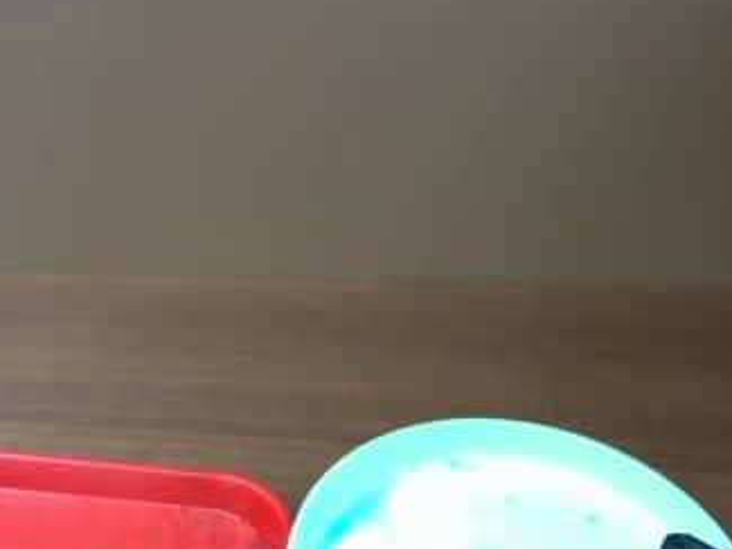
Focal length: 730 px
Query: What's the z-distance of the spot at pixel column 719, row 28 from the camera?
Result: About 0.541 meters
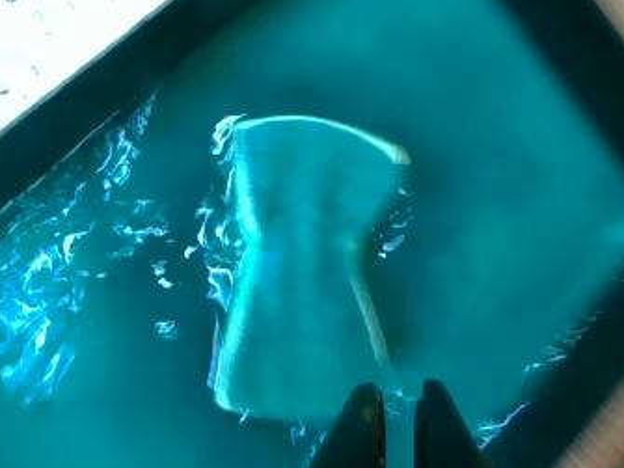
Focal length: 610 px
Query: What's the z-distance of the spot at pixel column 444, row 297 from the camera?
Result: About 0.222 meters
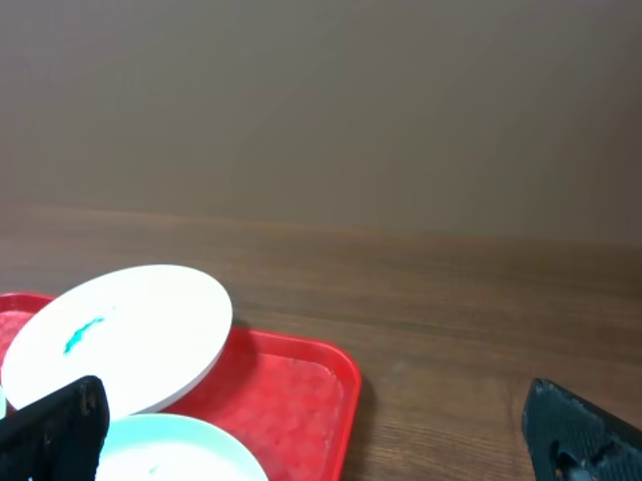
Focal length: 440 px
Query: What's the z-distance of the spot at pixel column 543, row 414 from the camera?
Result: About 0.088 meters
